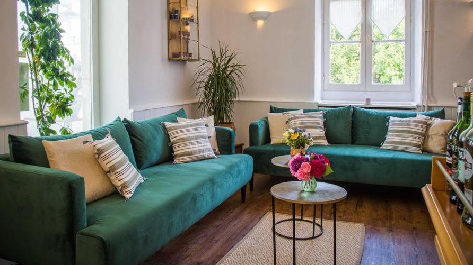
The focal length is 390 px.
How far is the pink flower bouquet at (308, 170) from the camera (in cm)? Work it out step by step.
Opposite edges: (291, 157), (315, 190)
True span ≈ 25.9 cm
Apparent span = √((315 - 291)² + (190 - 157)²) = 41 px
Distance from the camera = focal length · true span / apparent span = 390 · 25.9 / 41 = 246.4 cm
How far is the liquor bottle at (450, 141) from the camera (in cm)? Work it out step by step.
Opposite edges: (459, 96), (446, 170)
True span ≈ 22.6 cm
Apparent span = √((459 - 446)² + (170 - 96)²) = 75 px
Distance from the camera = focal length · true span / apparent span = 390 · 22.6 / 75 = 117.5 cm
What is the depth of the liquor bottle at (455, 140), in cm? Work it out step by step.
Opposite edges: (467, 91), (449, 199)
True span ≈ 32.5 cm
Apparent span = √((467 - 449)² + (199 - 91)²) = 109 px
Distance from the camera = focal length · true span / apparent span = 390 · 32.5 / 109 = 116.3 cm
